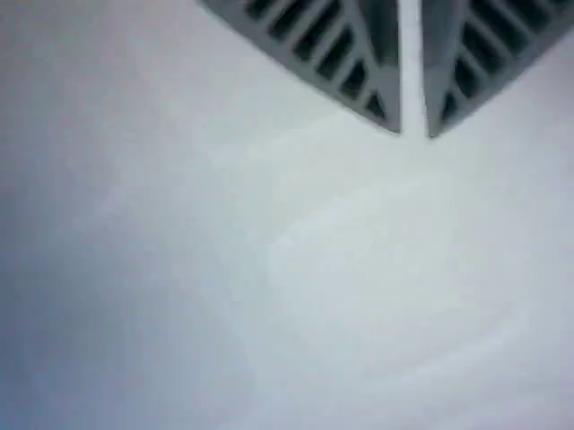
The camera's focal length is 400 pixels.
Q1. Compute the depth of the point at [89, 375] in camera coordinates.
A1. about 0.167 m

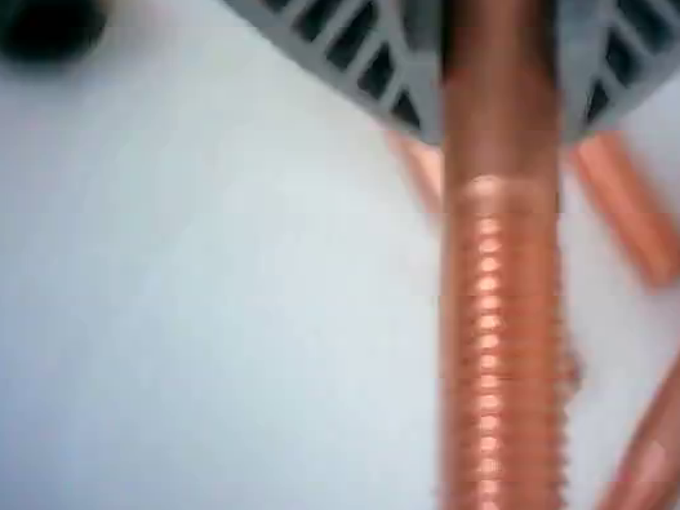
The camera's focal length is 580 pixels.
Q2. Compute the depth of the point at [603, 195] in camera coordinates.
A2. about 0.175 m

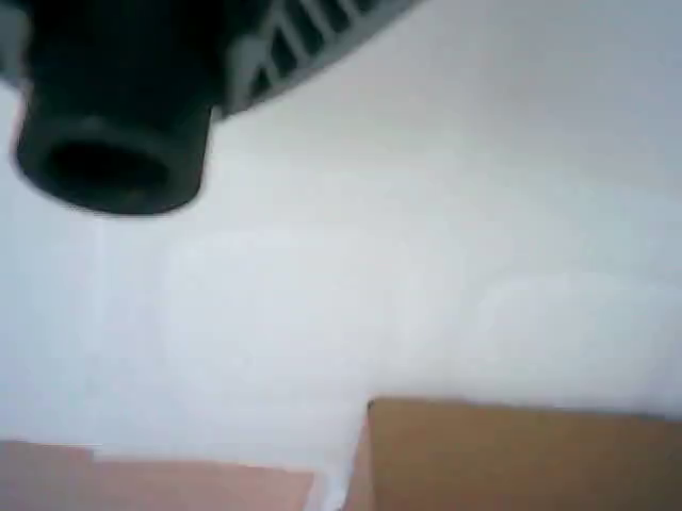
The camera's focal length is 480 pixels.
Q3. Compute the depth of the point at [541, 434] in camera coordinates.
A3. about 0.189 m

